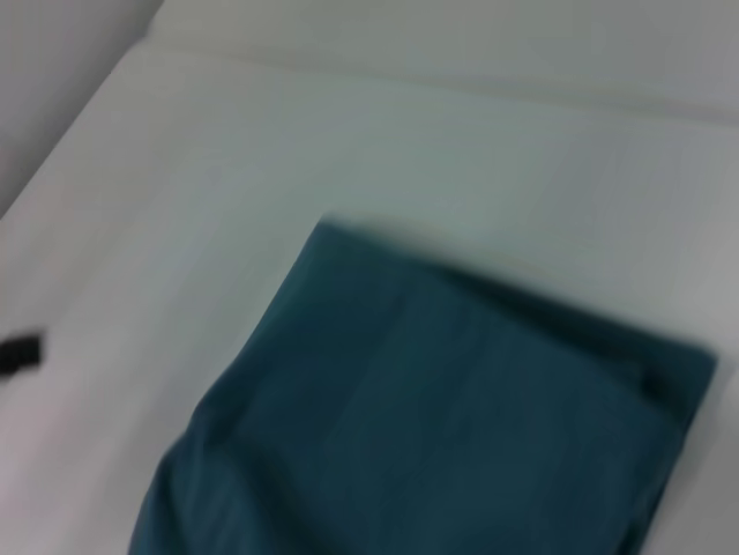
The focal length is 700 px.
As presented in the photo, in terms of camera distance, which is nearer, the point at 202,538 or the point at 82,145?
the point at 202,538

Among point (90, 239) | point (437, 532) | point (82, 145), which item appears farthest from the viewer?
point (82, 145)

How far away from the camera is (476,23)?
0.51m

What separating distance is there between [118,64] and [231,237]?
0.35 meters

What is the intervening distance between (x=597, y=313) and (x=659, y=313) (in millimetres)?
29

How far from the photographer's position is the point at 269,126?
0.57 m

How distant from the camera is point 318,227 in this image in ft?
1.59

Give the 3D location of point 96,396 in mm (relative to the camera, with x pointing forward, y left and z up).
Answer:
(518, 205, -85)

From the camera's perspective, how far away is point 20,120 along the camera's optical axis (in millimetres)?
744

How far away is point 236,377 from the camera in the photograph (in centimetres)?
45.1

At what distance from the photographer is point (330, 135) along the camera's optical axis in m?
0.53

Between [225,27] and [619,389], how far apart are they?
1.739ft

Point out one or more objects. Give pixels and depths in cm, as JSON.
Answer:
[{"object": "folded shirt", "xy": [439, 429], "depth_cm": 36.7}]

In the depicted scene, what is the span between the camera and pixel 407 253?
434 millimetres

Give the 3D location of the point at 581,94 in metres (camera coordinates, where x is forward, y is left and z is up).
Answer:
(0.434, -0.127, 0.114)

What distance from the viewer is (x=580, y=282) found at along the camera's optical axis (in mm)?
368

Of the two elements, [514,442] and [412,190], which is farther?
[412,190]

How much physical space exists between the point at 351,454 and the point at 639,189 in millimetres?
214
